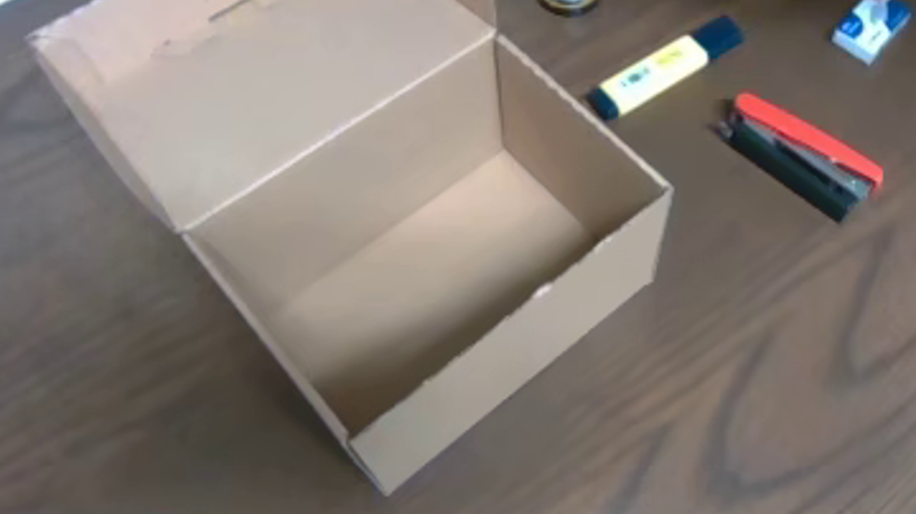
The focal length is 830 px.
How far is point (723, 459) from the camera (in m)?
0.44
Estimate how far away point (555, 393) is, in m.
0.45
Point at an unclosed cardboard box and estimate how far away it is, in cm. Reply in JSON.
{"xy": [413, 209], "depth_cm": 50.3}
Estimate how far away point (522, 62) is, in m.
0.43
